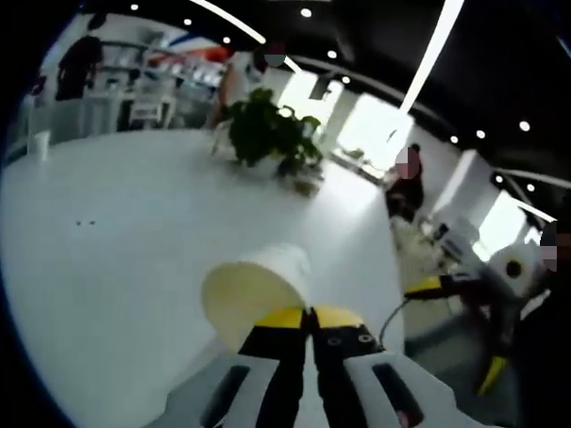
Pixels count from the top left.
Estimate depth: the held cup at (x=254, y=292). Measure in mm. Around 109 mm
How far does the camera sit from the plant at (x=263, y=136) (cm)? Around 58.5 cm
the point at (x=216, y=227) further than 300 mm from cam Yes
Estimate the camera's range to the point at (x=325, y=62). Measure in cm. Around 402.4 cm
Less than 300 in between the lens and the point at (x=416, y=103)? Yes
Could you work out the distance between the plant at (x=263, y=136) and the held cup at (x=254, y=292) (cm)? Around 55.7 cm
